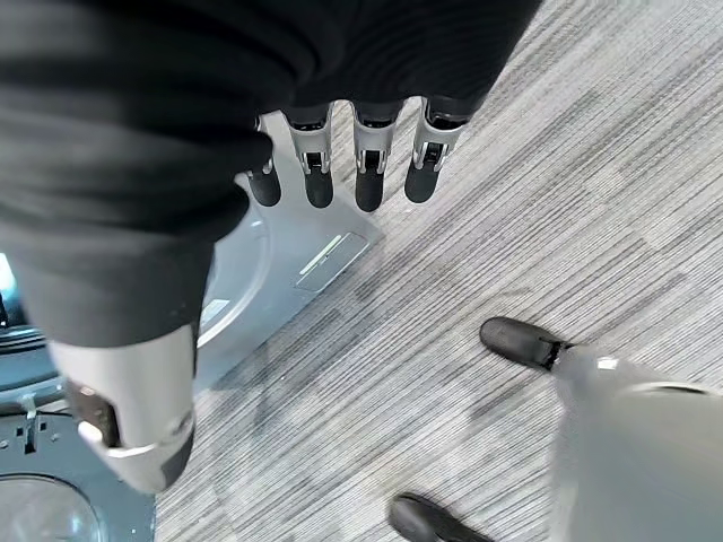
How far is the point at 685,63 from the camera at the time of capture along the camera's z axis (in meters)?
0.513

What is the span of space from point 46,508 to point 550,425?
67.8cm

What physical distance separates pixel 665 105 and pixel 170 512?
4.002 feet

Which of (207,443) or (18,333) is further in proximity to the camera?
(207,443)

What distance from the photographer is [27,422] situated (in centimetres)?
40.9

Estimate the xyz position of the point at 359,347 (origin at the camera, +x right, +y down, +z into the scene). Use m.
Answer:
(0.030, 0.112, 0.659)

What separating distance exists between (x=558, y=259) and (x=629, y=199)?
128 mm

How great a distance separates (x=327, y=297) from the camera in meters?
0.694

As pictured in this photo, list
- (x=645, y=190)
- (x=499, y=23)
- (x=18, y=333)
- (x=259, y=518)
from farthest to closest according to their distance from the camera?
(x=259, y=518), (x=645, y=190), (x=18, y=333), (x=499, y=23)

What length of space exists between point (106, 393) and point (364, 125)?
11.5 centimetres

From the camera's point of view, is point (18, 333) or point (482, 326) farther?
point (482, 326)

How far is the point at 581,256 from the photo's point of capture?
541 millimetres

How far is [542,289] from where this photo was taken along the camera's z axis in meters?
0.556

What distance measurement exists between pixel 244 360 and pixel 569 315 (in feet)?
2.006

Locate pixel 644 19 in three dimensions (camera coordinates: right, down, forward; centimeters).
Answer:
(46.1, -40.9, 53.4)

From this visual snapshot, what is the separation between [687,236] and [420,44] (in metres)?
0.636

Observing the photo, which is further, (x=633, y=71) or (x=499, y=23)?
(x=633, y=71)

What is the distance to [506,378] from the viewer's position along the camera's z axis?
1.860 feet

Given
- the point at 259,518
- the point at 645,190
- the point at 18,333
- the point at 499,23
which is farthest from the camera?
the point at 259,518

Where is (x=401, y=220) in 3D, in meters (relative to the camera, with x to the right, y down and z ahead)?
(0.105, -0.120, 0.643)

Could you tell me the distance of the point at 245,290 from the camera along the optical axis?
17.68 inches

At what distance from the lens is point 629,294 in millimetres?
518

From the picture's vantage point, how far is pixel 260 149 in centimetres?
6.5
